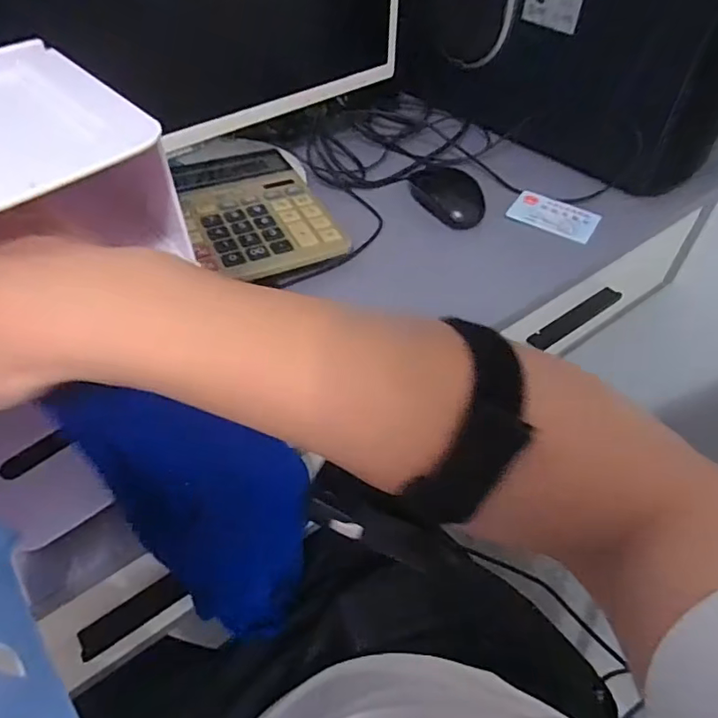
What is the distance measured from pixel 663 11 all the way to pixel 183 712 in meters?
0.758

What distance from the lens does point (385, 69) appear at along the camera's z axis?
590mm

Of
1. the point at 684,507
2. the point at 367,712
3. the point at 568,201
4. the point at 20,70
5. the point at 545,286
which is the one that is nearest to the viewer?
the point at 684,507

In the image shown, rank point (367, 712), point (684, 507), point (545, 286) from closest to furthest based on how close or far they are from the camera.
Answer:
1. point (684, 507)
2. point (367, 712)
3. point (545, 286)

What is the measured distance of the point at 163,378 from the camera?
190 millimetres

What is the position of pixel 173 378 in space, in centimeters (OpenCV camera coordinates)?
(-6.8, 0.7, 19.1)

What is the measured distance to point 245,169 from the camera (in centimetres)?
54.8

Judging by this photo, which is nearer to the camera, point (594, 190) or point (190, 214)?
point (190, 214)

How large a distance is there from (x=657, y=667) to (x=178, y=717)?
0.454m

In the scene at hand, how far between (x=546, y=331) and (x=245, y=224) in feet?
1.088

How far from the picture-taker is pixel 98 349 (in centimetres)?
18.7

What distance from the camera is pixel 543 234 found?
52.0 centimetres

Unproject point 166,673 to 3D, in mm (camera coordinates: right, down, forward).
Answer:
(-179, 292, 485)

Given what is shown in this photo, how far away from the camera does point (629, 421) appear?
0.631ft

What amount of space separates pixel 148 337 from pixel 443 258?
373mm

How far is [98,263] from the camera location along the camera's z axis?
0.197 metres

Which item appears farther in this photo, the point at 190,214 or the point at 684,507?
the point at 190,214

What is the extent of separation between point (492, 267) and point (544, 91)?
0.770 ft

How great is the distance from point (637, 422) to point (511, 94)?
53.4 cm

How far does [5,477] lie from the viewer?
1.110 feet

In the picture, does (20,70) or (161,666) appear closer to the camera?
(20,70)

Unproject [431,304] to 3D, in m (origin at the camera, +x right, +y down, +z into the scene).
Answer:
(0.066, -0.050, 0.479)

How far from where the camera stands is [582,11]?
0.512m
